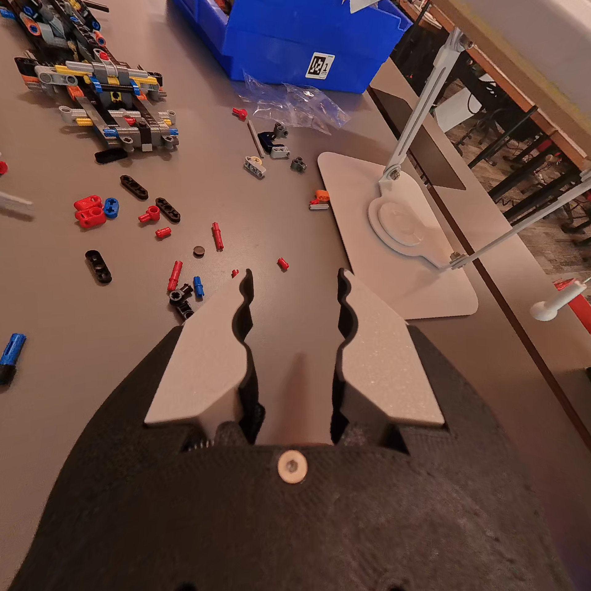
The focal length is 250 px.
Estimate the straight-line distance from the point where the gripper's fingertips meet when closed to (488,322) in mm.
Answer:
261

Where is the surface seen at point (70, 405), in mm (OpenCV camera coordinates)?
(-113, 55, 125)

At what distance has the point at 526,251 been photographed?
1.340ft

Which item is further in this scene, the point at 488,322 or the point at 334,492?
the point at 488,322

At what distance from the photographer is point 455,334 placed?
25.4 cm

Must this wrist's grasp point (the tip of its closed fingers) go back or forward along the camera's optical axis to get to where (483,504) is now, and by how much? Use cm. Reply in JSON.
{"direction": "back", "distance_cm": 10.5}

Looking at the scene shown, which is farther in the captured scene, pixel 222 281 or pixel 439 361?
pixel 222 281

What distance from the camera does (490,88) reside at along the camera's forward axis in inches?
59.01

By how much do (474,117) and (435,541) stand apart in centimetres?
451.2

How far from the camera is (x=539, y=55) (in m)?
0.139

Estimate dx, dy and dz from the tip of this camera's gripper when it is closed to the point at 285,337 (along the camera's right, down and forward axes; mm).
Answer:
(-8, 46, 32)

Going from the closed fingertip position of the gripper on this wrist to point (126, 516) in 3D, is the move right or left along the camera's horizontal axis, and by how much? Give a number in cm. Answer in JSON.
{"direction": "left", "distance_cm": 3.0}

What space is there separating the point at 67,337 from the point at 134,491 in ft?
0.433

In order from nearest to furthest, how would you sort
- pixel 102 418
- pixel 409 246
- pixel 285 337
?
pixel 102 418
pixel 285 337
pixel 409 246

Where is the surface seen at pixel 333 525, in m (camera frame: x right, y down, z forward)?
(0.007, 0.039, 0.042)

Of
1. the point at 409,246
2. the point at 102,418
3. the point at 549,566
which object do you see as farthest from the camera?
the point at 409,246

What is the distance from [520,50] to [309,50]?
0.899ft

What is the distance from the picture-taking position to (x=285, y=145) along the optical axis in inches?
11.46

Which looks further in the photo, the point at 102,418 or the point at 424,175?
the point at 424,175

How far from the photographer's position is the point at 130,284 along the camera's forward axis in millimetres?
160

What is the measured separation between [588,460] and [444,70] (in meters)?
0.390

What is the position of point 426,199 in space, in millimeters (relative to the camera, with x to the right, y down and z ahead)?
(190, -139, 360)

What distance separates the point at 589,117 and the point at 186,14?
44.2 centimetres

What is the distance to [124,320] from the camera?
0.492 ft

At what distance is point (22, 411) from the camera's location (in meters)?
0.117

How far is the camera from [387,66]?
0.578 meters

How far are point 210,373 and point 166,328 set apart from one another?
101mm
